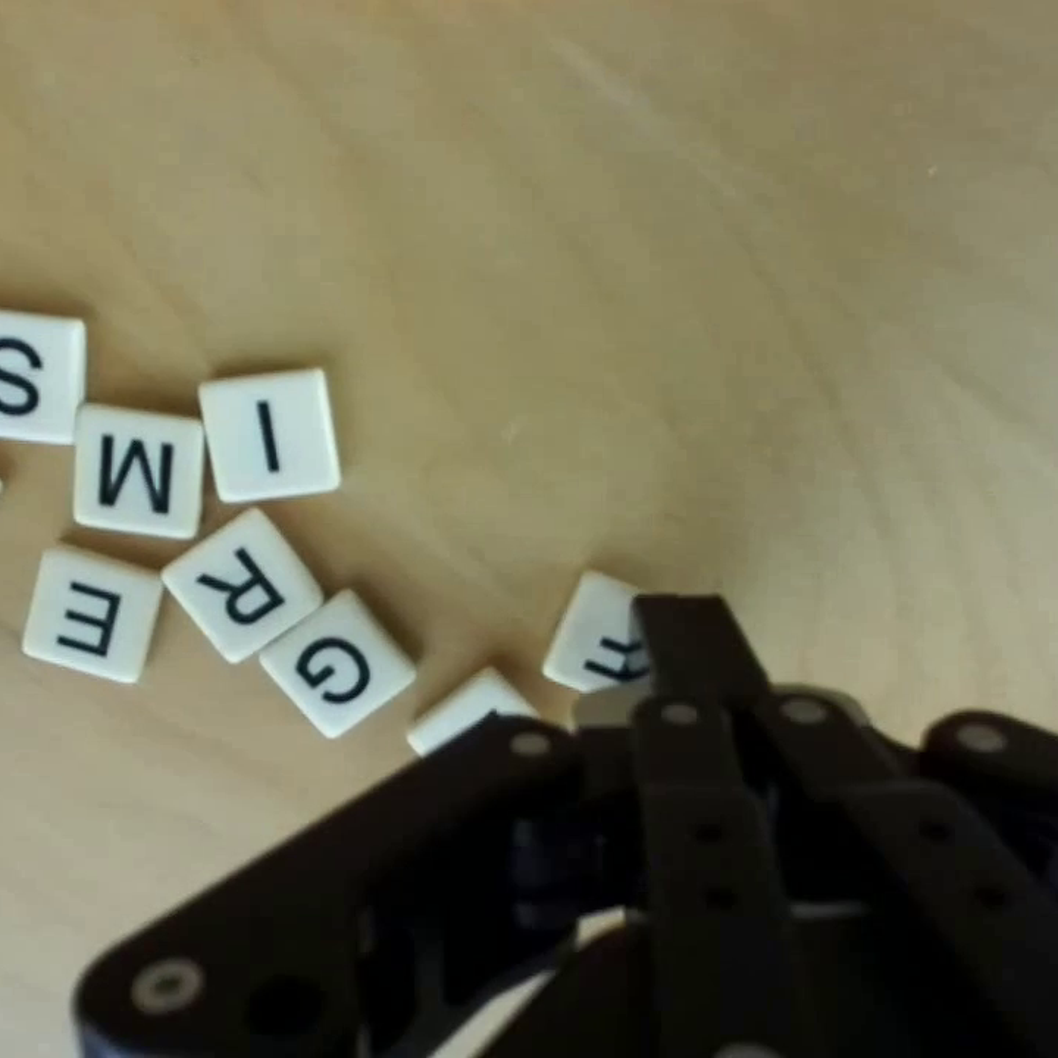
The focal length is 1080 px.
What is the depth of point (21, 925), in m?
0.189
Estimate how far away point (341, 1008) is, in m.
0.086
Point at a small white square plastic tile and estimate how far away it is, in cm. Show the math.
Position in the image: (338, 666)
Endpoints: (302, 622), (375, 710)
Size in pixels = √((375 - 302)² + (710 - 622)²) = 114 px
Real size ≈ 1.9 cm
Distance = focal length · real size / size in pixels = 1080 · 1.9 / 114 = 18.0 cm
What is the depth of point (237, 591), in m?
0.172
